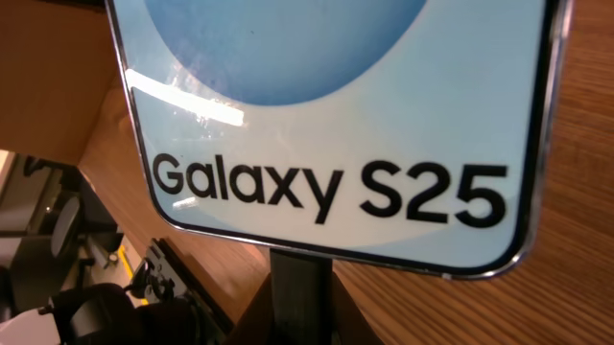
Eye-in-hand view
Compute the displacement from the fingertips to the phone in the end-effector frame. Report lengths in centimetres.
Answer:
right: 0.7 / up: 5.7 / back: 2.0
